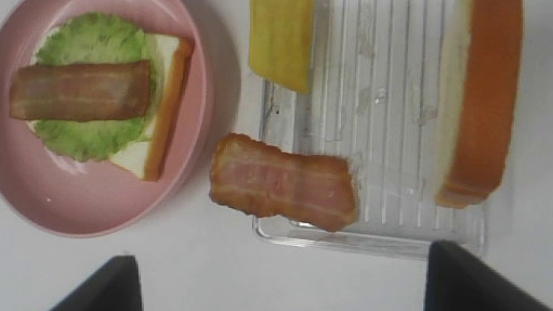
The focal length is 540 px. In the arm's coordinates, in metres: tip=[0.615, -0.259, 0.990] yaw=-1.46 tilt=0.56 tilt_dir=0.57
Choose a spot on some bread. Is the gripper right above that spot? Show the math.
Bread: at (482, 46)
Going straight down, the gripper lands at: (365, 242)
Error right in the picture: about 0.059 m
Error up in the picture: about 0.083 m
Picture right, in the arm's axes = (cos(yaw), sin(yaw)) = (cos(-1.46), sin(-1.46)) = (0.111, -0.994)
Picture up, in the arm's axes = (-sin(yaw), cos(yaw)) = (0.994, 0.111)
Move = error right * picture right + error up * picture up = 0.059 * (0.111, -0.994) + 0.083 * (0.994, 0.111) = (0.089, -0.049) m
New position = tip + move = (0.615, -0.259) + (0.089, -0.049) = (0.704, -0.308) m
Length of the move = sqrt(0.089^2 + (-0.049)^2) = 0.102 m
Lined up (within 0.02 m)? 0.102 >= 0.02, so no
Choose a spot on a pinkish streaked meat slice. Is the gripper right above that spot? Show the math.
Pinkish streaked meat slice: at (258, 179)
Going straight down, the gripper lands at: (365, 242)
Error right in the picture: about -0.054 m
Error up in the picture: about 0.038 m
Picture right, in the arm's axes = (cos(yaw), sin(yaw)) = (cos(-1.46), sin(-1.46)) = (0.111, -0.994)
Picture up, in the arm's axes = (-sin(yaw), cos(yaw)) = (0.994, 0.111)
Move = error right * picture right + error up * picture up = -0.054 * (0.111, -0.994) + 0.038 * (0.994, 0.111) = (0.032, 0.058) m
New position = tip + move = (0.615, -0.259) + (0.032, 0.058) = (0.647, -0.201) m
Length of the move = sqrt(0.032^2 + 0.058^2) = 0.066 m
Lined up (within 0.02 m)? 0.066 >= 0.02, so no
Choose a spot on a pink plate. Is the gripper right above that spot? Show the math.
Pink plate: at (68, 197)
Going straight down, the gripper lands at: (365, 242)
Error right in the picture: about -0.226 m
Error up in the picture: about 0.031 m
Picture right, in the arm's axes = (cos(yaw), sin(yaw)) = (cos(-1.46), sin(-1.46)) = (0.111, -0.994)
Picture up, in the arm's axes = (-sin(yaw), cos(yaw)) = (0.994, 0.111)
Move = error right * picture right + error up * picture up = -0.226 * (0.111, -0.994) + 0.031 * (0.994, 0.111) = (0.006, 0.228) m
New position = tip + move = (0.615, -0.259) + (0.006, 0.228) = (0.621, -0.031) m
Length of the move = sqrt(0.006^2 + 0.228^2) = 0.228 m
Lined up (within 0.02 m)? 0.228 >= 0.02, so no
